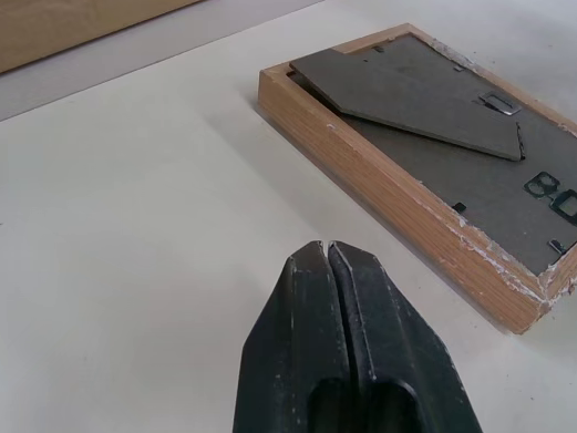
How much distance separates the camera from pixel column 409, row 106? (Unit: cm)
The estimated depth of pixel column 409, row 106 from the camera is 20.2 centimeters.
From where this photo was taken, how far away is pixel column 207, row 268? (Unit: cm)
Measured from the camera, pixel column 207, row 268 is 15.6 centimeters away.
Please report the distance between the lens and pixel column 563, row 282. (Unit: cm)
Looking through the camera, pixel column 563, row 282 is about 15.3 centimeters away.
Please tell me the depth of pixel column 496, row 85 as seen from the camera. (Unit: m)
Pixel column 496, row 85 has a depth from the camera of 0.236 meters.
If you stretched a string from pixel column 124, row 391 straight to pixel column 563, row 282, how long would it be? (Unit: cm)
The vector from pixel column 124, row 391 to pixel column 563, row 282 has a length of 15.2 centimeters.
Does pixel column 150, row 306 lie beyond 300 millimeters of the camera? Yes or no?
no
